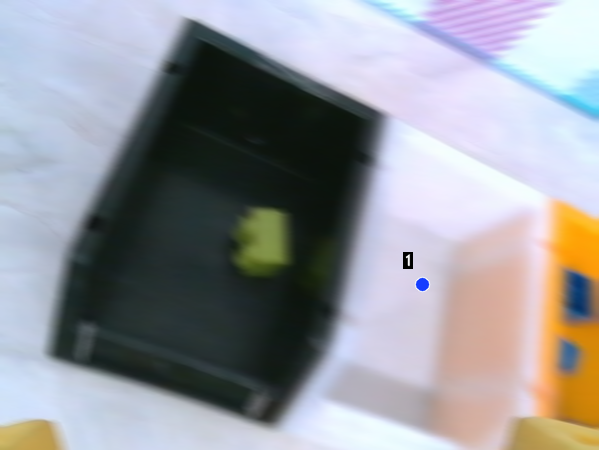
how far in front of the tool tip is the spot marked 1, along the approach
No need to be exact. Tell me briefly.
That'd be 22 centimeters.
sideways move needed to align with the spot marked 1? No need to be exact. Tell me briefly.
Best guess: 10 centimeters right.
